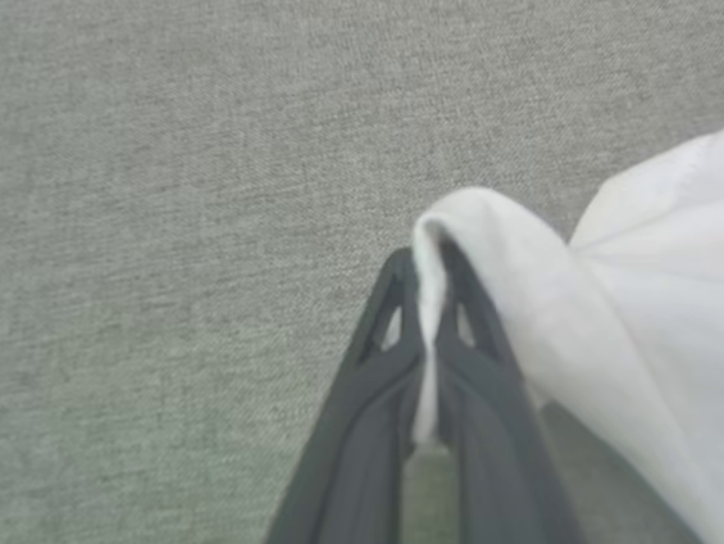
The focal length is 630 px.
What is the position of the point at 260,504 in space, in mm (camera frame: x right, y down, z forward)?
(-18, 42, 121)

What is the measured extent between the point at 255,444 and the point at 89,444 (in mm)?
33

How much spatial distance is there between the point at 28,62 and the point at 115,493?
0.127 meters

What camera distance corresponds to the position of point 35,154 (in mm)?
169

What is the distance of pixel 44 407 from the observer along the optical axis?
0.138m

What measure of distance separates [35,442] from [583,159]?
128 millimetres

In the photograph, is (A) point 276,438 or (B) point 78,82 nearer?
(A) point 276,438

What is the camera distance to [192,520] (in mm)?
123

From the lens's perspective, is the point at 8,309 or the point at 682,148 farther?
the point at 8,309

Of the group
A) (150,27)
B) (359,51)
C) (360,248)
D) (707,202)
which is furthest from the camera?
(150,27)

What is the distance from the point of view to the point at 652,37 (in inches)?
5.85

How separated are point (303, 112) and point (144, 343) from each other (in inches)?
2.57

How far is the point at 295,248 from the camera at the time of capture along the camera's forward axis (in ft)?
0.464

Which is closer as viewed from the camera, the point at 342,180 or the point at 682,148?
the point at 682,148

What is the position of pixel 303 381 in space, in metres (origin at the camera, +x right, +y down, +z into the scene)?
(-0.011, 0.021, 0.129)

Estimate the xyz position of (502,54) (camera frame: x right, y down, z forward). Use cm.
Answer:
(3.6, -5.6, 15.5)

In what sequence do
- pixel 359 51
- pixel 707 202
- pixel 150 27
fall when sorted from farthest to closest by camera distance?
pixel 150 27 → pixel 359 51 → pixel 707 202

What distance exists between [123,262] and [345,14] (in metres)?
0.087

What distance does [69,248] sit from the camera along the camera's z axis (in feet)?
0.503

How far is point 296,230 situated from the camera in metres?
0.143

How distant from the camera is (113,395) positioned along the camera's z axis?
5.34 inches

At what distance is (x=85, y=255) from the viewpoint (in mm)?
152

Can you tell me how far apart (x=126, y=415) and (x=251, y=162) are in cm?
6.1
